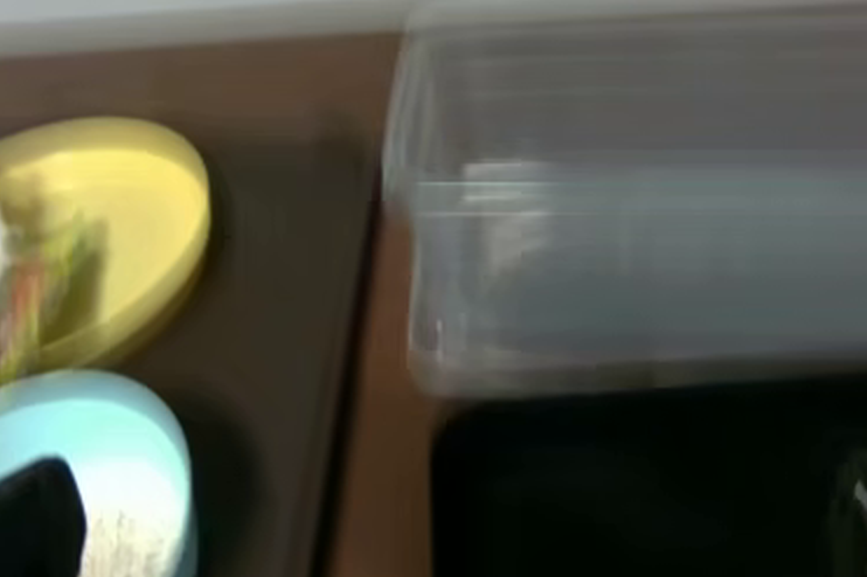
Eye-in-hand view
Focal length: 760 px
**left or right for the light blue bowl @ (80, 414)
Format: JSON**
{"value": "left"}

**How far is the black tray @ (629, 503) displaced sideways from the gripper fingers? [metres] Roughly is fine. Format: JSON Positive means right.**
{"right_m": 0.07}

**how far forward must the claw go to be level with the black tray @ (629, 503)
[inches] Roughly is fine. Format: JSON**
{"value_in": 6}

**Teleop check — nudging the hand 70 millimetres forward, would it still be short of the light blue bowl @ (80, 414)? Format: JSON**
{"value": true}

